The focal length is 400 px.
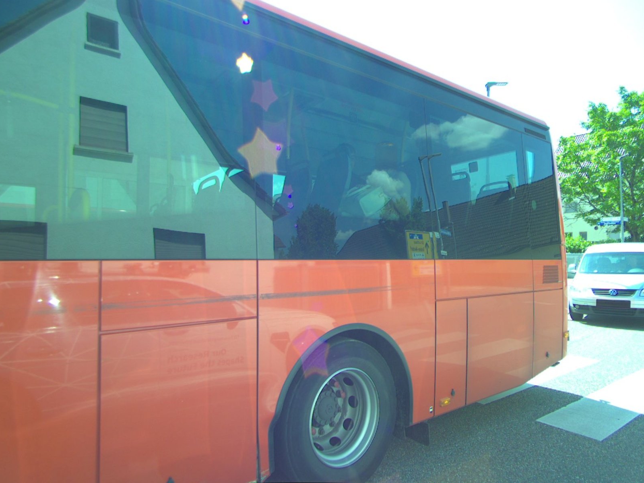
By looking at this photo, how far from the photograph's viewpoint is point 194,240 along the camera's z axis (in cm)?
188

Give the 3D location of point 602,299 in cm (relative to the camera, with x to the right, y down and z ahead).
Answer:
(616, 122, 906)

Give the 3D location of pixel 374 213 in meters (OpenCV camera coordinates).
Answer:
(0.38, -0.20, 2.93)

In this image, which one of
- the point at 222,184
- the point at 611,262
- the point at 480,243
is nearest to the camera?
the point at 222,184

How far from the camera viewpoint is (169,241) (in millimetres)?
1834

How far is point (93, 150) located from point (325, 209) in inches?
56.5

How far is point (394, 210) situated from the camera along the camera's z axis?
3.04m

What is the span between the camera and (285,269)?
223cm

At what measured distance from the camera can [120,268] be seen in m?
1.65

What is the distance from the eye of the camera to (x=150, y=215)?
5.80ft

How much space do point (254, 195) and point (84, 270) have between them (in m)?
0.98

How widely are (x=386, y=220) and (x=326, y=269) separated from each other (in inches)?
25.0

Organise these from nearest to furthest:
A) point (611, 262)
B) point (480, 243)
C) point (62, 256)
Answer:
point (62, 256) < point (480, 243) < point (611, 262)

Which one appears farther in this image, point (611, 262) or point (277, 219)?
point (611, 262)

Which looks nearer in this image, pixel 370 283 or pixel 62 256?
pixel 62 256

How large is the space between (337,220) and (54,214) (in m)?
1.53

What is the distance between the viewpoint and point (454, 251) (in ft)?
10.5

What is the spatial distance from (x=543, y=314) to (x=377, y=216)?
2423 mm

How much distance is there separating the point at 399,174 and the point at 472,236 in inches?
32.2

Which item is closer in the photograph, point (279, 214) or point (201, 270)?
point (201, 270)

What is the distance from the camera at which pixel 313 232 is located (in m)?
2.37

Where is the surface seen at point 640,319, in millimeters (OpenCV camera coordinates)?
(6943, 1639, 9011)

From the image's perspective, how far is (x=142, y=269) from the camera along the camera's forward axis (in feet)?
5.58
